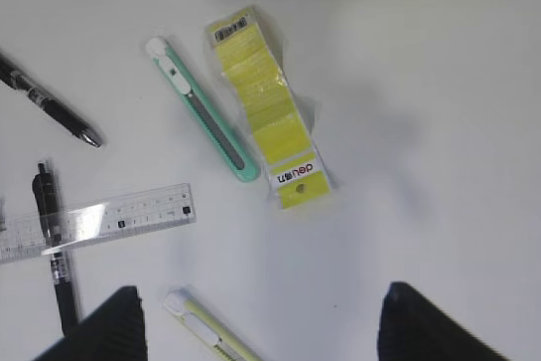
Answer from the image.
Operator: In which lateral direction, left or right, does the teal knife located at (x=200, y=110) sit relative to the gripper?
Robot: Left
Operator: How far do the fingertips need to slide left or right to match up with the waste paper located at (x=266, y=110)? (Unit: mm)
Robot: 10 millimetres right
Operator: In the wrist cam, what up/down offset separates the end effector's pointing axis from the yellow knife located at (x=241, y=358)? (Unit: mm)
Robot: 164 millimetres down
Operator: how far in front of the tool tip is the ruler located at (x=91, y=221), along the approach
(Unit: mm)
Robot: 231 millimetres
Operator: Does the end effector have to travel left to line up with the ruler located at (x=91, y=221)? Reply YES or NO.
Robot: YES
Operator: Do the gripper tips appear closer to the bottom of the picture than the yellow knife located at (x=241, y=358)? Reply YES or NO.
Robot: NO
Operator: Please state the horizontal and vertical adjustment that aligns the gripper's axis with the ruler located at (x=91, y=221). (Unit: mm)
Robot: 121 millimetres left, 96 millimetres down
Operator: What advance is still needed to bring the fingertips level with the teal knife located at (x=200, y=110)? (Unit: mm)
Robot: 245 millimetres
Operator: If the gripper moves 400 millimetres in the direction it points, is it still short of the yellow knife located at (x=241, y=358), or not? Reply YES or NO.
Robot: NO
